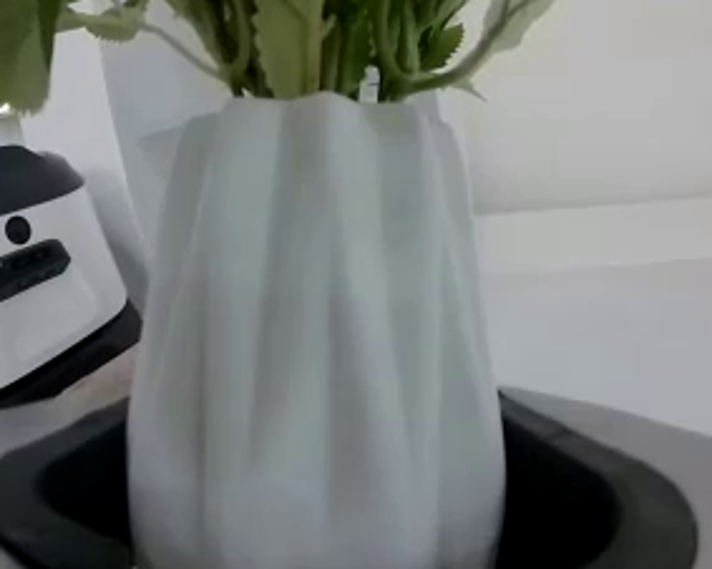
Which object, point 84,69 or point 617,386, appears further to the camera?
point 84,69

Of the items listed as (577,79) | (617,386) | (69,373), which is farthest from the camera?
(69,373)

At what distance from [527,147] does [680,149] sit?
0.654 feet

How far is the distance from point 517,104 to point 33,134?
142.0 centimetres

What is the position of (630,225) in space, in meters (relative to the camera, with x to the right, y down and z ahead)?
(0.340, -0.061, 0.417)

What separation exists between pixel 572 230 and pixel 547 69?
0.20 metres

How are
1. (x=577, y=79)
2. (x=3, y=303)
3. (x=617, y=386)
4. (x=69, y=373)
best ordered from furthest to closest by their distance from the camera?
1. (x=69, y=373)
2. (x=3, y=303)
3. (x=577, y=79)
4. (x=617, y=386)

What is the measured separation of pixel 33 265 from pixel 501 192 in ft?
2.67

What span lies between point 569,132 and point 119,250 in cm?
105.4

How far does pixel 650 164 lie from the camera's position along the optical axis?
0.40 metres

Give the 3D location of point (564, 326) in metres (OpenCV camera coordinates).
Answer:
(0.223, 0.050, 0.390)

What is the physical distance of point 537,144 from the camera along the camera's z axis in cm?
44.4

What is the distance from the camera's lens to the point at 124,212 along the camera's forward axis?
0.86 meters

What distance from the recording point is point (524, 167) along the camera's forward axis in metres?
0.46

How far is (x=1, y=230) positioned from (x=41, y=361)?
25.3cm

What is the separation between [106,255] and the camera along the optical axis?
0.78m

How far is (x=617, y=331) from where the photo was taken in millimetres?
359

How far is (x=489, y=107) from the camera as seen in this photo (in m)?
0.45

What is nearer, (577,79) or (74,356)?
(577,79)

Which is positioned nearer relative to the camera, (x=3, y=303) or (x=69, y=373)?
(x=3, y=303)

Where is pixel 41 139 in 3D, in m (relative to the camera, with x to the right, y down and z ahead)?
(-1.031, -0.435, 0.946)

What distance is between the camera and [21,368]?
0.55m

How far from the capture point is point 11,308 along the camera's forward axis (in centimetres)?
53.8
